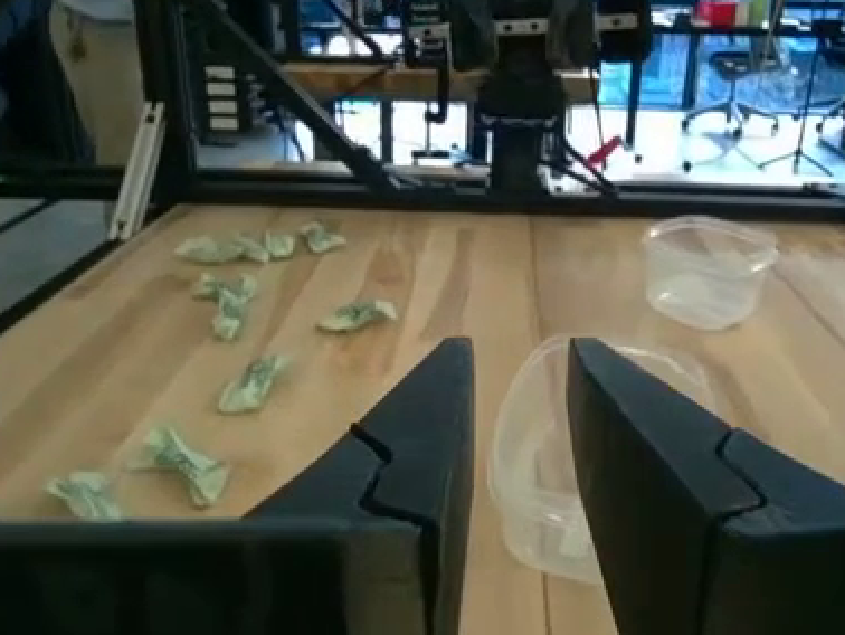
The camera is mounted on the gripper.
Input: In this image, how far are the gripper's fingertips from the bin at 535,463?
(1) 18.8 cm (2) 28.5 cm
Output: 2
